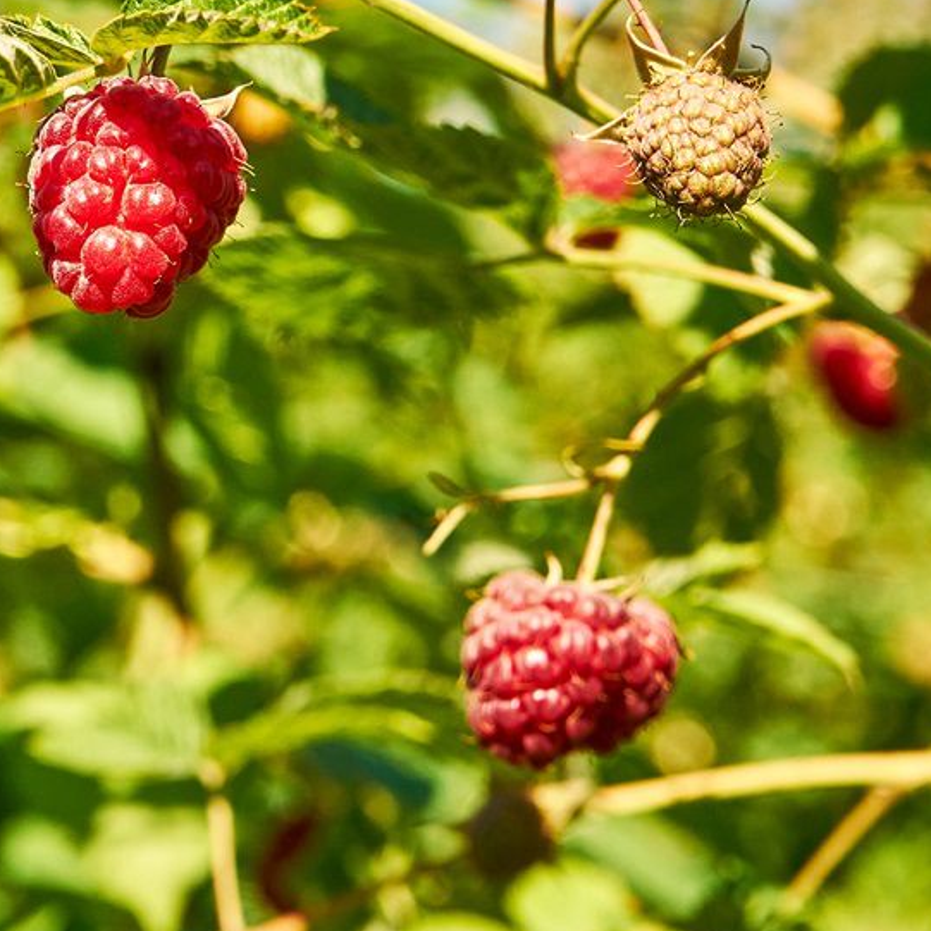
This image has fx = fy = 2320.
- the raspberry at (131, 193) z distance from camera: 191 mm
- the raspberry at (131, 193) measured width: 20 mm
